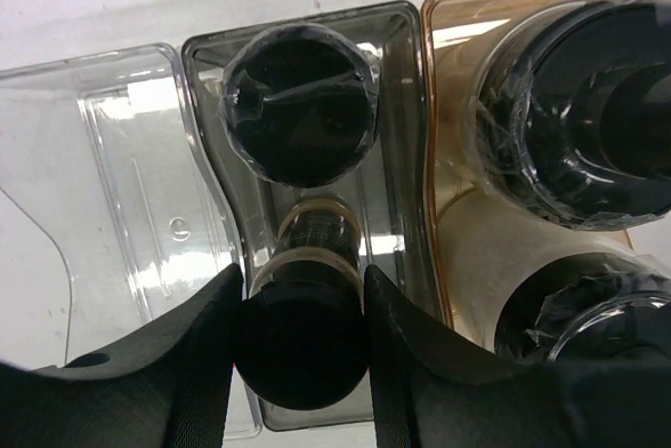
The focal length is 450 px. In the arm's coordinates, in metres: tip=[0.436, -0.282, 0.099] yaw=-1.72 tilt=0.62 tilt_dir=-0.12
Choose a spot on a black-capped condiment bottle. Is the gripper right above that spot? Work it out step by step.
Black-capped condiment bottle: at (300, 326)
Spot straight below the gripper: (299, 294)
Offset right in the image ≈ 0.002 m
Offset up in the image ≈ 0.002 m
Image right, in the arm's axes = (cos(yaw), sin(yaw)) = (cos(-1.72), sin(-1.72)) = (-0.149, -0.989)
Image up, in the arm's axes = (-sin(yaw), cos(yaw)) = (0.989, -0.149)
Move = offset right × image right + offset up × image up = 0.002 × (-0.149, -0.989) + 0.002 × (0.989, -0.149) = (0.002, -0.002) m
Goal = tip + move = (0.436, -0.282) + (0.002, -0.002) = (0.438, -0.284) m
Length of the move = √(0.002² + (-0.002)²) = 0.003 m
Lined up (within 0.02 m)? 0.003 < 0.02, so yes
